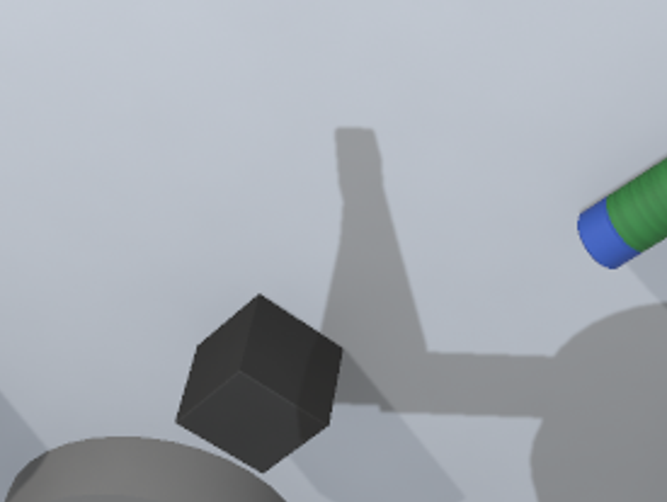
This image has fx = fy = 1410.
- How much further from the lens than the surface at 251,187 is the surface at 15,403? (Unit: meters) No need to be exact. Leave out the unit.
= 0.08
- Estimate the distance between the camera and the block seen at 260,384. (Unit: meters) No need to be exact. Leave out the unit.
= 0.40
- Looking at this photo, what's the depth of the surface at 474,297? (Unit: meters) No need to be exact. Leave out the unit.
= 0.41
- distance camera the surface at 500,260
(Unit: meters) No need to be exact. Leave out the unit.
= 0.40
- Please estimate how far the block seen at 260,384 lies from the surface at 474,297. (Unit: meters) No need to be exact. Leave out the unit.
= 0.07
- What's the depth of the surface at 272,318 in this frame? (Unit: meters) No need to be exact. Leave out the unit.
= 0.42
